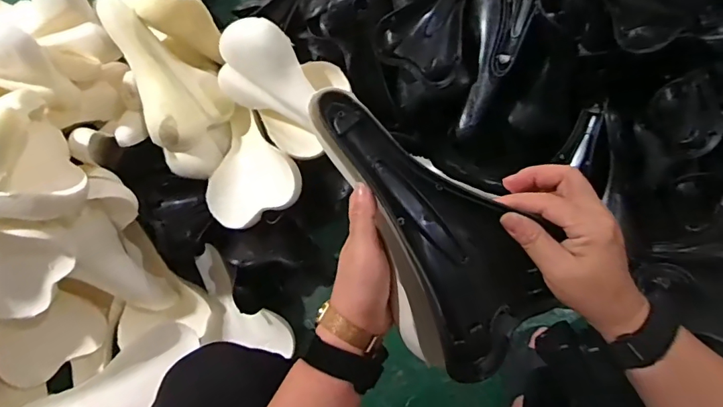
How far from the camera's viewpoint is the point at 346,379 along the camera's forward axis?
37.5 cm

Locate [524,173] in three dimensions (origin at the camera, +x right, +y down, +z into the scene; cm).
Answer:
(13.3, -2.4, 38.4)

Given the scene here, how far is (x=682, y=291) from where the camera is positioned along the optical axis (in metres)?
0.739

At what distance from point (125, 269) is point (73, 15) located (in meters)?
0.402

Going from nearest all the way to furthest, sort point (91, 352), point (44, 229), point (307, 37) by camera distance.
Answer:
point (44, 229) < point (91, 352) < point (307, 37)

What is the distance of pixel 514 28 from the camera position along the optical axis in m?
0.746

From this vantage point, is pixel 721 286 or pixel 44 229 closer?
pixel 44 229

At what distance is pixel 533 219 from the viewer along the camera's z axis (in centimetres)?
36.5

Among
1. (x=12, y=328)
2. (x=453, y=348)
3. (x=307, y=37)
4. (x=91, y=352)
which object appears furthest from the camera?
(x=307, y=37)

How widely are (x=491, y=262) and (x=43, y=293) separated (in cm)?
65.4

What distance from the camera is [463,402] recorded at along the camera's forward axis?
2.546ft

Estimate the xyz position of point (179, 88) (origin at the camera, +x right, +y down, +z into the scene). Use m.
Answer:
(-0.302, -0.190, 0.777)

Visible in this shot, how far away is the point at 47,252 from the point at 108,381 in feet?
0.714

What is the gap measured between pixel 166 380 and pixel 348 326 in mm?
196

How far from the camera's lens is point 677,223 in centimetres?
80.7

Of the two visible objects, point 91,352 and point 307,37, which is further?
point 307,37

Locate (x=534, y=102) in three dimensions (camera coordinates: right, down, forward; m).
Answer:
(0.311, -0.182, 0.843)

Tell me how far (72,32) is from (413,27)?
0.541 metres

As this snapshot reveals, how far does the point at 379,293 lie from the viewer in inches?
14.58

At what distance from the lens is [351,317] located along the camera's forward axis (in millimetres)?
367

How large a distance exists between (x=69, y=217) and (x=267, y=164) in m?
0.296

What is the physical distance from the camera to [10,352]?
0.714 metres

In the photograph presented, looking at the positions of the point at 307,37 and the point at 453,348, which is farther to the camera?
the point at 307,37
